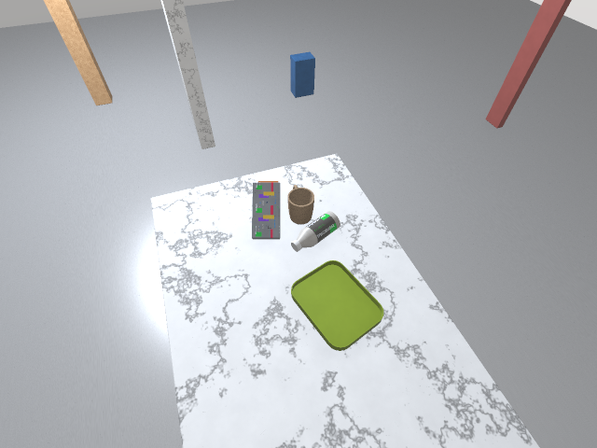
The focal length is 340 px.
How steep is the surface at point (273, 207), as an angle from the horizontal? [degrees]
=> about 30 deg
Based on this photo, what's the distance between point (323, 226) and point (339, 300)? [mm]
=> about 205 millimetres
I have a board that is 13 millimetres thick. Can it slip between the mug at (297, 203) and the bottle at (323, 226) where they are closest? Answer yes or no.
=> yes
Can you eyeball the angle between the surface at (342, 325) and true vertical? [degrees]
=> about 90 deg
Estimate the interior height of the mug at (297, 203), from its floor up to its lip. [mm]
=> about 82 millimetres
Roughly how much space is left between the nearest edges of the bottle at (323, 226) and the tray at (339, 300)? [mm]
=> about 60 millimetres
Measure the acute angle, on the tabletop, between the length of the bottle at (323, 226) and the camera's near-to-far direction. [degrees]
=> about 48 deg
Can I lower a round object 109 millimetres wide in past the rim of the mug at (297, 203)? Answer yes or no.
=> no
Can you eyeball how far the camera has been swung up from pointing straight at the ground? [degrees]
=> about 40 deg
